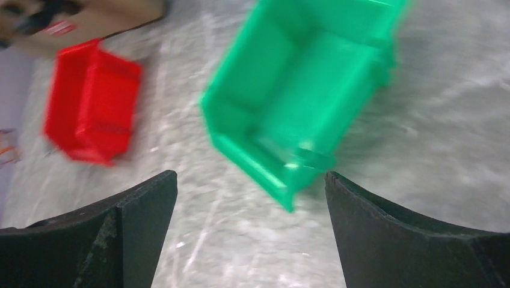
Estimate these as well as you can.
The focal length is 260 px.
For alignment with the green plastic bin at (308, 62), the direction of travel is right.
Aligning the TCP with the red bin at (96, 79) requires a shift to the left.
